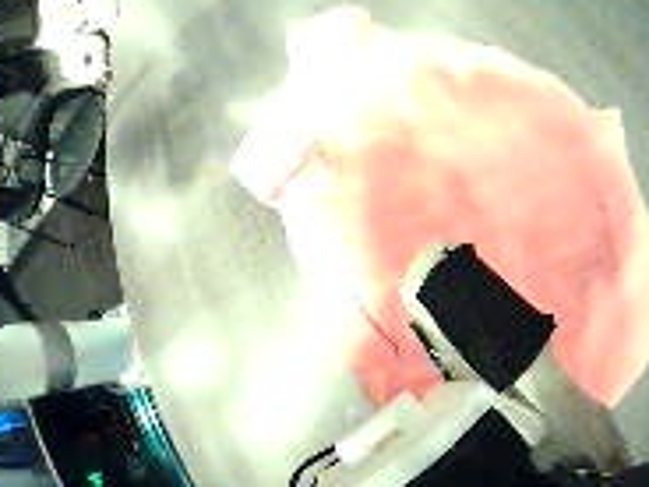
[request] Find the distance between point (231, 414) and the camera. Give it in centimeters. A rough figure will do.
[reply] 21 cm
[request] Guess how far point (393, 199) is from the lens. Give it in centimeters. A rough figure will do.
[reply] 15 cm
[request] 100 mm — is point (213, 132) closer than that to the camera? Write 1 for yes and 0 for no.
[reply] 0
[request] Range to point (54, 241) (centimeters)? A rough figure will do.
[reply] 126 cm
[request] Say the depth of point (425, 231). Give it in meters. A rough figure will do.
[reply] 0.15 m
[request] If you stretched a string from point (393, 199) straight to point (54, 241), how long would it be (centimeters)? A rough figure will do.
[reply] 219 cm
